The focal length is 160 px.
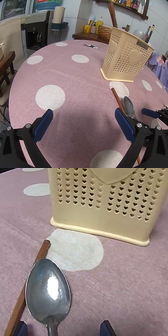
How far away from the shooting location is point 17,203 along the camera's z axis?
0.259 m

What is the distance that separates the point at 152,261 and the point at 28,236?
0.152 m

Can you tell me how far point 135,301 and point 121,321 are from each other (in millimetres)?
26

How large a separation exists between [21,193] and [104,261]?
225 mm

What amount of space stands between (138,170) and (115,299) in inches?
4.92

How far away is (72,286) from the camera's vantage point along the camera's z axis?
147mm

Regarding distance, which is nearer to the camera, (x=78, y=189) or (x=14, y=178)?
(x=78, y=189)

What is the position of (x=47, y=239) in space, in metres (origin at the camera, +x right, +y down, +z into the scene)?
(-0.043, -0.016, 0.191)

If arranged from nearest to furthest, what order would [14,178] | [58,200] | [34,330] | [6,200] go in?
[34,330], [58,200], [6,200], [14,178]

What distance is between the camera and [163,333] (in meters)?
0.119

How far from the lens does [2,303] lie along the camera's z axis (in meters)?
0.126

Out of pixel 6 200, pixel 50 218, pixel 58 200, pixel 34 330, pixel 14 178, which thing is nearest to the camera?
pixel 34 330

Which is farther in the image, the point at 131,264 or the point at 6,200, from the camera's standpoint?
the point at 6,200

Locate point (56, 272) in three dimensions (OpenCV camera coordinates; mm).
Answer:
(-23, 17, 134)

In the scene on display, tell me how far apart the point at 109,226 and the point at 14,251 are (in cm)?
11.5

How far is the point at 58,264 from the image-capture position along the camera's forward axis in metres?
0.164

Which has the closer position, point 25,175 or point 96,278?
point 96,278

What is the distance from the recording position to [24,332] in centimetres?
9.7

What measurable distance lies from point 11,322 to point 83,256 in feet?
0.323

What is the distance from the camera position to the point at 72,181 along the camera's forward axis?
0.543ft

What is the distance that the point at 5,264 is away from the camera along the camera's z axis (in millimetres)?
158

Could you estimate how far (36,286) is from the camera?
12.5cm

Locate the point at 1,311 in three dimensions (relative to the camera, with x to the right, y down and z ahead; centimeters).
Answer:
(-7.0, 4.9, 12.0)
